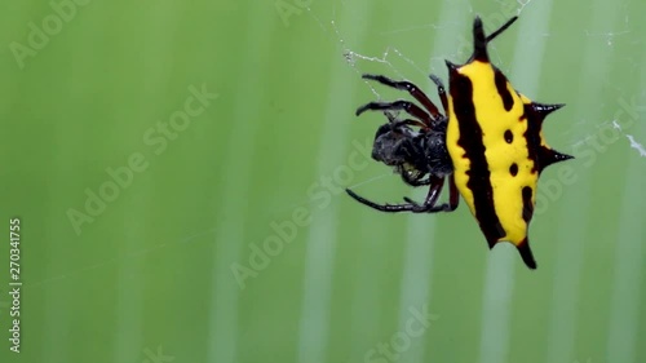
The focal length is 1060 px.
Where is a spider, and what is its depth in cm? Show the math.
Pixel: (468, 146)
Opposite edges: (385, 76), (535, 268)
Apparent span = sqrt((535 - 385)^2 + (268 - 76)^2) = 244 px
Real span ≈ 1.2 cm
Depth = focal length * real span / apparent span = 1060 * 1.2 / 244 = 5.2 cm
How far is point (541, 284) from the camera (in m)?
0.060
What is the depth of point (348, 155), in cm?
5.9
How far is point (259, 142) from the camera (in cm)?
5.8
